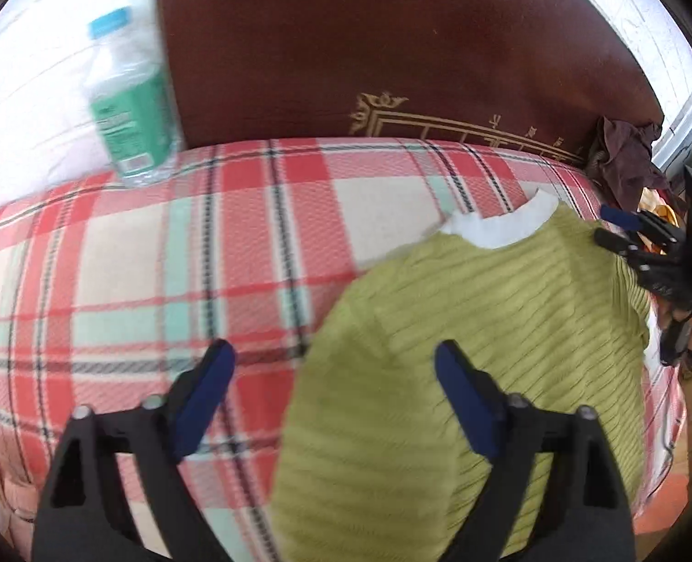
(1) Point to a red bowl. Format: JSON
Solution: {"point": null}
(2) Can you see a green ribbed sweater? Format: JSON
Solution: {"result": true}
